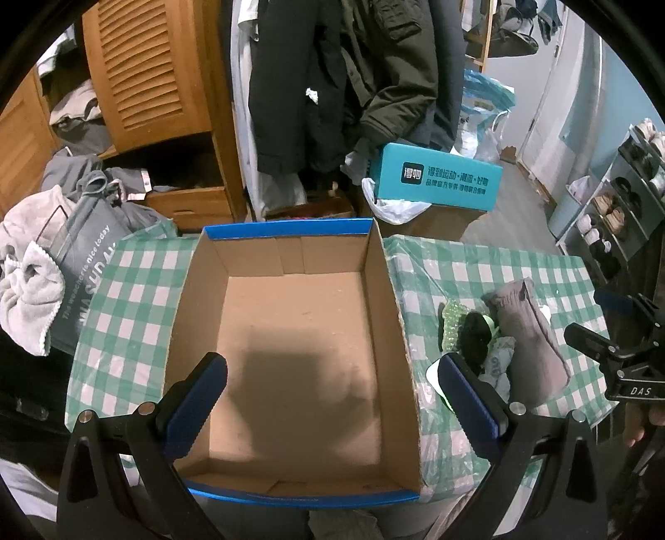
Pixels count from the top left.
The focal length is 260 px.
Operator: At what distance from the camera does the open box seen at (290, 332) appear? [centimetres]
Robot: 34.4 cm.
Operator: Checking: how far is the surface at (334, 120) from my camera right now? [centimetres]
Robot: 50.3 cm.
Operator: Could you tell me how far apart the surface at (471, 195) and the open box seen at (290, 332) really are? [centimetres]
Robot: 55.9 cm.
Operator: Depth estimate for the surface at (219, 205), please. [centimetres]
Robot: 78.4 cm.
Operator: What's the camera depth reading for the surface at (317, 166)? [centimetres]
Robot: 59.1 cm.
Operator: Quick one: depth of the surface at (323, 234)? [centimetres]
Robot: 32.4 cm.
